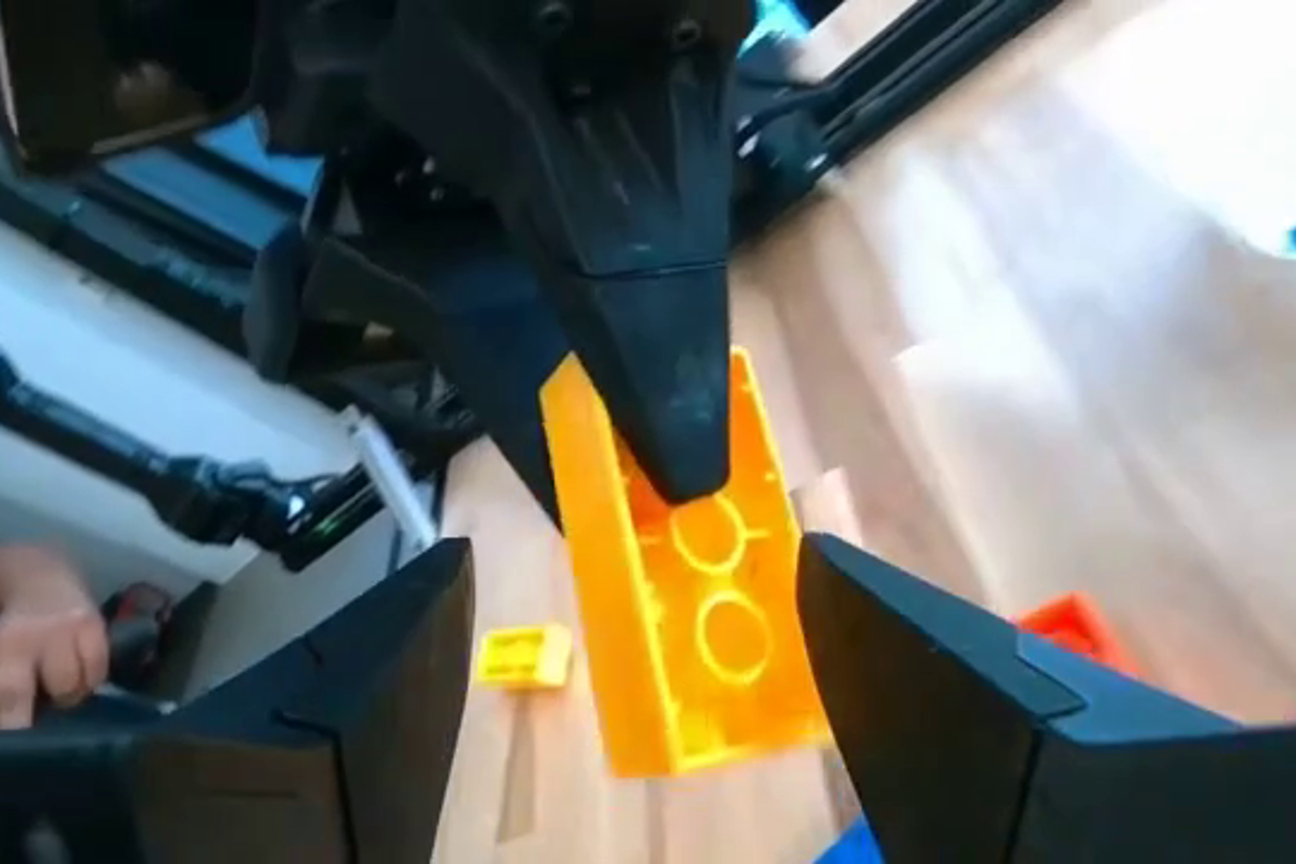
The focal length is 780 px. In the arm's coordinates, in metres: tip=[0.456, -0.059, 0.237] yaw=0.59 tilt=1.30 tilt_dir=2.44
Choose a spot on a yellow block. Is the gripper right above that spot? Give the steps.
Yellow block: at (524, 654)
Spot straight below the gripper: (713, 615)
Error right in the image: about -0.264 m
Error up in the image: about 0.194 m, after correcting for the viewing angle (in raw pixels, the point is below the landing spot)
Image right, in the arm's axes = (cos(yaw), sin(yaw)) = (cos(0.59), sin(0.59)) = (0.831, 0.556)
Image up, in the arm's axes = (-sin(yaw), cos(yaw)) = (-0.556, 0.831)
Move = error right * image right + error up * image up = -0.264 * (0.831, 0.556) + 0.194 * (-0.556, 0.831) = (-0.327, 0.014) m
Goal = tip + move = (0.456, -0.059) + (-0.327, 0.014) = (0.129, -0.045) m
Distance to move = sqrt((-0.327)^2 + 0.014^2) = 0.327 m
Lined up (within 0.02 m)? 0.327 >= 0.02, so no
